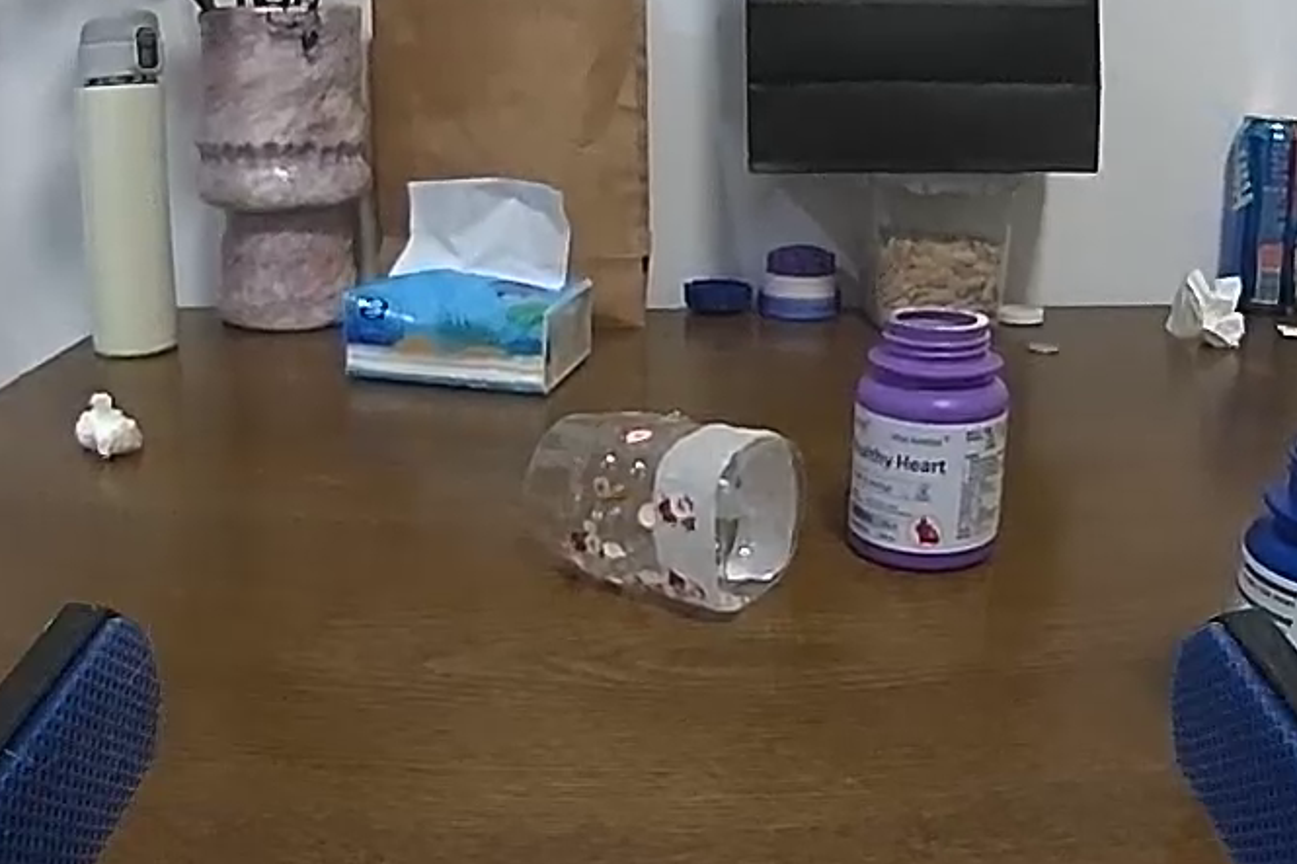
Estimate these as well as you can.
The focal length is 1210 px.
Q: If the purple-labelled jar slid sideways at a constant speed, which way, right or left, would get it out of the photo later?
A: left
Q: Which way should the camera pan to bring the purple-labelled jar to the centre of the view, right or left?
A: right
